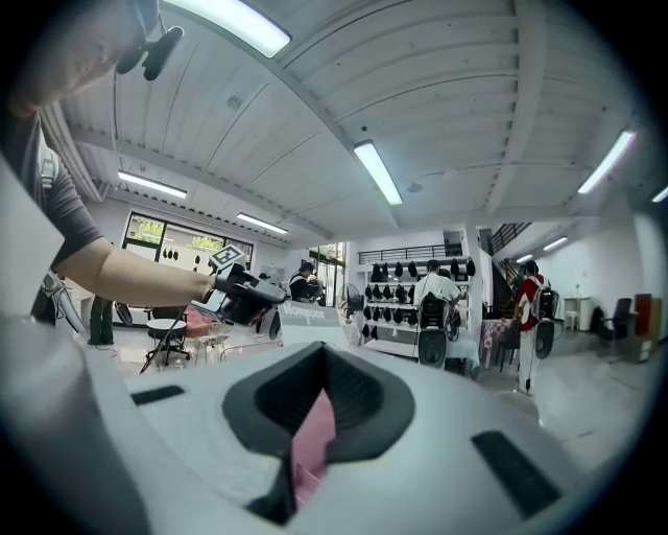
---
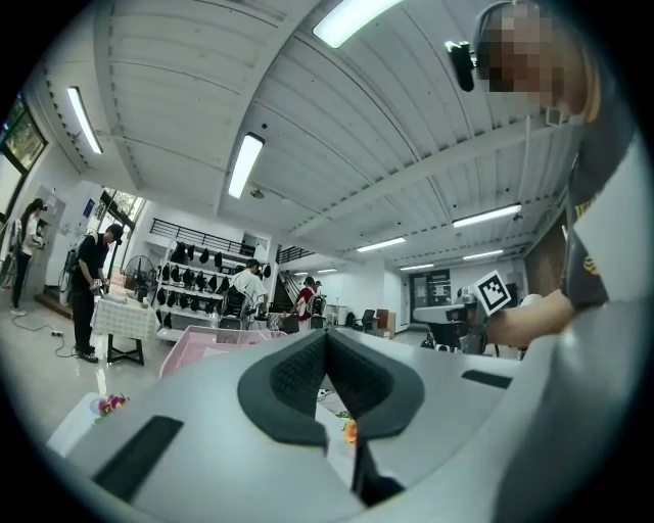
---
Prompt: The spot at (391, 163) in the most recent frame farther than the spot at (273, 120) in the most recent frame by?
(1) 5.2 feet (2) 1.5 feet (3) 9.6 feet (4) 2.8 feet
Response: (2)

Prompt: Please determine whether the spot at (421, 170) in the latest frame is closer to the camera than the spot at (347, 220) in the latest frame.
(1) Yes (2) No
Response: (1)

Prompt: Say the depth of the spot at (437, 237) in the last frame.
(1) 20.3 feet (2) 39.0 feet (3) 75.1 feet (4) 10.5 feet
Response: (4)

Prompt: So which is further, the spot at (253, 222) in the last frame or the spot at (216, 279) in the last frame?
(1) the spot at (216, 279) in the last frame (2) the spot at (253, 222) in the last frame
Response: (2)

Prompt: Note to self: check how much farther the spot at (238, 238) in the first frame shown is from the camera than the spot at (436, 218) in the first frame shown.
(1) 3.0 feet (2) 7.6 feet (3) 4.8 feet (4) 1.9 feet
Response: (3)

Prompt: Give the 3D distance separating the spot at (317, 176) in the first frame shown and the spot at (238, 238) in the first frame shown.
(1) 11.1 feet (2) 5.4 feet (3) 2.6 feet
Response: (1)

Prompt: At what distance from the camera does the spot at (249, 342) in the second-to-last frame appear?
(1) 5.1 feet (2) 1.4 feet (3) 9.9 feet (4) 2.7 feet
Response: (3)

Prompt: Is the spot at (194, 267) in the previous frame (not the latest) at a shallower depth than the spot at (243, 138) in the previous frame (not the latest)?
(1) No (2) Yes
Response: (1)

